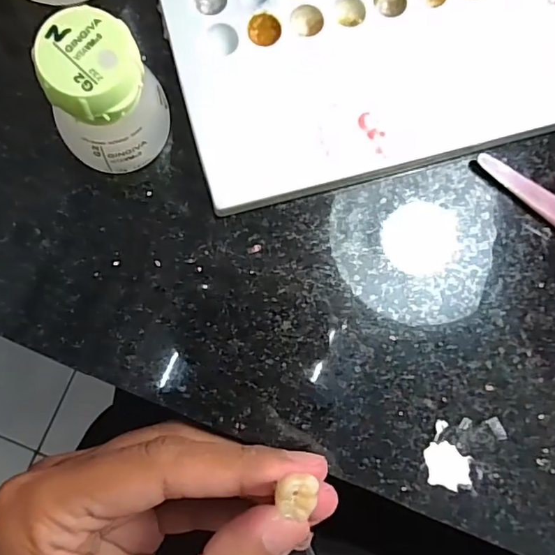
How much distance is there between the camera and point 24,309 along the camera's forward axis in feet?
0.501

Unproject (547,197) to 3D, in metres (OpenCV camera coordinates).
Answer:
(0.087, -0.026, 0.173)

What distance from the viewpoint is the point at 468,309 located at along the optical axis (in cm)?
17.0

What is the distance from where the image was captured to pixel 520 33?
172mm

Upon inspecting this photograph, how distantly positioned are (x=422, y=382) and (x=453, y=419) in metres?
0.015

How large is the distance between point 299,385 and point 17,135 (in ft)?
0.387

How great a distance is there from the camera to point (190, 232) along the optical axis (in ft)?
0.532

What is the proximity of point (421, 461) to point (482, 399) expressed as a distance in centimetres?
2.8

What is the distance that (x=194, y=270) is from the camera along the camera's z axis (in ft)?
0.529

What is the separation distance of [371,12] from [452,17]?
1.04 inches

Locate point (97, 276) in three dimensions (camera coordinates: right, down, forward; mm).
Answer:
(-56, 0, 157)

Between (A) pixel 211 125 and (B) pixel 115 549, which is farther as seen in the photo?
(B) pixel 115 549

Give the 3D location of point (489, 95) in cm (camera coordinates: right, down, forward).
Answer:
(6.6, -5.7, 16.8)

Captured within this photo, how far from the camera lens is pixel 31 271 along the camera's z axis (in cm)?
15.5

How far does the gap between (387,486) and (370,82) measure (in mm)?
125

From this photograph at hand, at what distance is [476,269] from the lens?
0.172 m

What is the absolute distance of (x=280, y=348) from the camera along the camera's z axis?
16.2 cm

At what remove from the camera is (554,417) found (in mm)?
170

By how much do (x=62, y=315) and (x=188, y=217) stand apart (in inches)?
1.93
